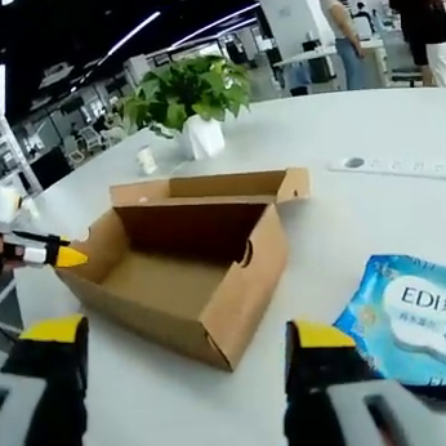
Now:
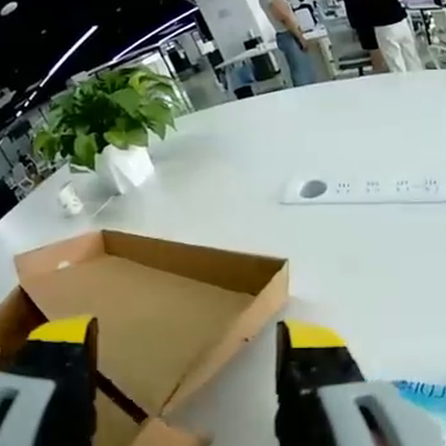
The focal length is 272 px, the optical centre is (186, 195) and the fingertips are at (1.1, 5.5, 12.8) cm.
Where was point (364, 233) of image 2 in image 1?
[387, 192]
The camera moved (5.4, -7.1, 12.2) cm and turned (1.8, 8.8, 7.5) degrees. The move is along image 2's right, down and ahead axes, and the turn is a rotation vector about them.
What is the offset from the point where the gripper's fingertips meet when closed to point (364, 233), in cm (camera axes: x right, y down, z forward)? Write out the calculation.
In image 1: (387, 192)
Lens distortion: too large to triangulate
Depth: about 24.7 cm
Right of the camera: about 19.3 cm
Down from the camera: about 4.2 cm
Offset = (right, down, depth) - fingertips = (19.3, 4.2, 24.7) - (1.1, 5.5, 12.8) = (18.2, -1.3, 11.9) cm
Between the fingers? no
